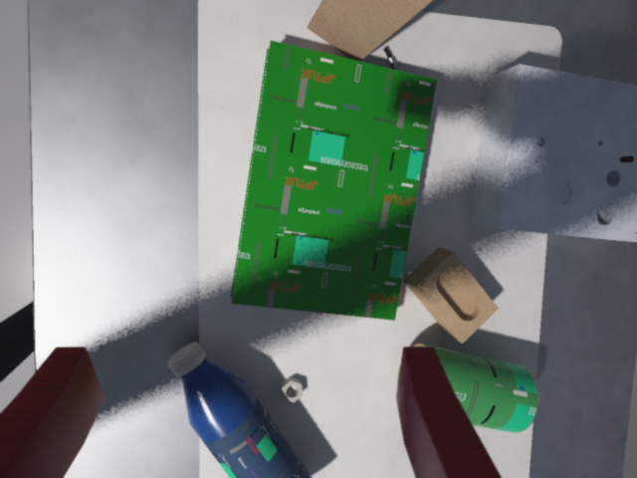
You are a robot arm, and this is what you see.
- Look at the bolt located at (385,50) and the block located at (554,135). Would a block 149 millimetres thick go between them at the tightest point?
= No.
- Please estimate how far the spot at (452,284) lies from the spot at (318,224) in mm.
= 148
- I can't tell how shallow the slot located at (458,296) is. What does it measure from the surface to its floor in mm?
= 10
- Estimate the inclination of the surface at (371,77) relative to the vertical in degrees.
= 90
